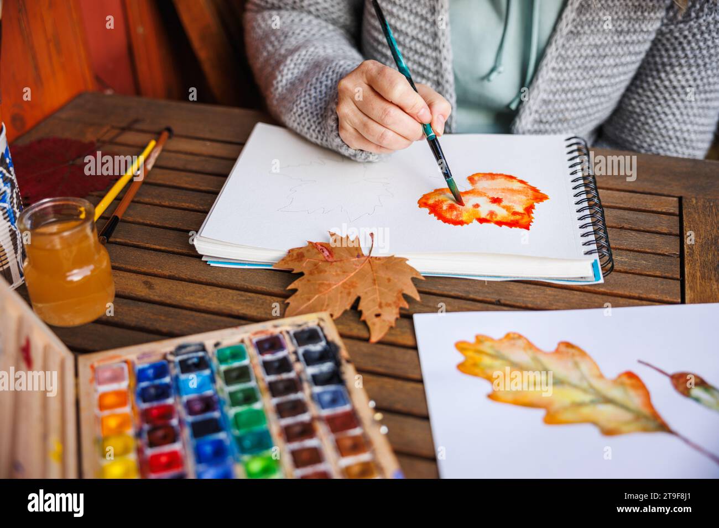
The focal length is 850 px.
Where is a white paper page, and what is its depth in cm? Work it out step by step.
Pixel: (390, 195)
Edges: (223, 195), (568, 198)
Size in pixels = √((568 - 223)² + (198 - 195)²) = 345 px
Actual size ≈ 28.1 cm
Depth = focal length × actual size / size in pixels = 850 × 28.1 / 345 = 69.2 cm
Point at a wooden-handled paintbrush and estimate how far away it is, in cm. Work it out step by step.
Pixel: (134, 186)
Edges: (100, 243), (170, 128)
Size in pixels = √((170 - 100)² + (243 - 128)²) = 135 px
Actual size ≈ 11.2 cm
Depth = focal length × actual size / size in pixels = 850 × 11.2 / 135 = 70.5 cm
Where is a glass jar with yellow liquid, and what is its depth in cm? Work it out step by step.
Pixel: (65, 262)
Edges: (51, 199), (79, 324)
Size in pixels = √((79 - 51)² + (324 - 199)²) = 128 px
Actual size ≈ 8.8 cm
Depth = focal length × actual size / size in pixels = 850 × 8.8 / 128 = 58.4 cm
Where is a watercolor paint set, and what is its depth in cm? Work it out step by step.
Pixel: (233, 408)
Edges: (81, 406), (376, 415)
Size in pixels = √((376 - 81)² + (415 - 406)²) = 295 px
Actual size ≈ 18.1 cm
Depth = focal length × actual size / size in pixels = 850 × 18.1 / 295 = 52.2 cm
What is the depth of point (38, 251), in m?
0.560
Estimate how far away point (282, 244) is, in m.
0.641
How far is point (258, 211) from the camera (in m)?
0.671
